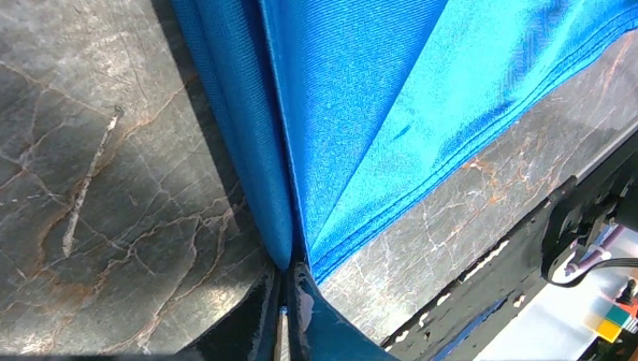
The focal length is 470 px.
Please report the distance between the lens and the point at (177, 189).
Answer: 11.1 centimeters.
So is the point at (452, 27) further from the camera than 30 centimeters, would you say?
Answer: No.
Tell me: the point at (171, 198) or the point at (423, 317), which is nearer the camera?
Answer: The point at (171, 198).
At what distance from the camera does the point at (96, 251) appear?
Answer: 10.3 centimeters.
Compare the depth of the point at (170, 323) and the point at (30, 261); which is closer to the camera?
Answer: The point at (30, 261).
